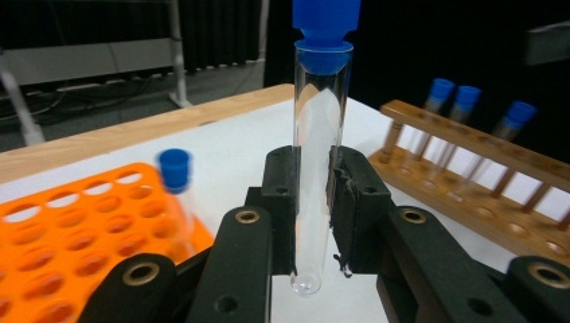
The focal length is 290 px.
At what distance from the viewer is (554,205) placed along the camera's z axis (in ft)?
1.113

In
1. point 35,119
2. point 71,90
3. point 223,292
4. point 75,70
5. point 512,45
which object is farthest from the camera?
point 71,90

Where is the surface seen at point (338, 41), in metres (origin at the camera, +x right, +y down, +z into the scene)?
(0.011, -0.025, 0.060)

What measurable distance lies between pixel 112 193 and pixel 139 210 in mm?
29

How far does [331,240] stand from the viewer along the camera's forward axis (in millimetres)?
263

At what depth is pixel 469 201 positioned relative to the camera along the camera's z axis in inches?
12.27

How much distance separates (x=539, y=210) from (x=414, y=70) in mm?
715

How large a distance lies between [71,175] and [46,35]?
1.666 meters

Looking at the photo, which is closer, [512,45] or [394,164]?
[394,164]

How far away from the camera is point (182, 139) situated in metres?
0.374

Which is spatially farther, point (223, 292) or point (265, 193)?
point (265, 193)

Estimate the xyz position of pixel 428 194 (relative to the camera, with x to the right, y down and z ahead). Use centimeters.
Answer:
(15.5, 3.5, 31.5)

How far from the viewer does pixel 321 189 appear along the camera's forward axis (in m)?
0.082

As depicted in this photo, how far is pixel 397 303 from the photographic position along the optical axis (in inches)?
2.59

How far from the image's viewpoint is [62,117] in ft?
5.054

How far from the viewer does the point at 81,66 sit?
1396mm

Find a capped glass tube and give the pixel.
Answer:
(317, 155)

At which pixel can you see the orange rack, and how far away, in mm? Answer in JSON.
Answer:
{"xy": [74, 236], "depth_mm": 183}

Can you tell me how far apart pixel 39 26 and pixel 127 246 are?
1824mm
